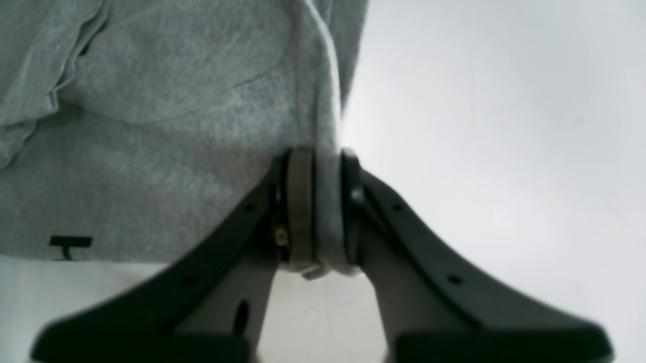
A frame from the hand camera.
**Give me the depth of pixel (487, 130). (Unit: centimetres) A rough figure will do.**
Close to 11 centimetres.

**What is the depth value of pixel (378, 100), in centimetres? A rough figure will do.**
Approximately 12 centimetres.

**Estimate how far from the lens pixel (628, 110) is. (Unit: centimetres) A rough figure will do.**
Estimated at 9 centimetres.

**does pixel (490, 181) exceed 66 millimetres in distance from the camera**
yes

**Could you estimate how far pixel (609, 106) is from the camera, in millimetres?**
It's roughly 95 millimetres from the lens.

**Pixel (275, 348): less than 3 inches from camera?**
no

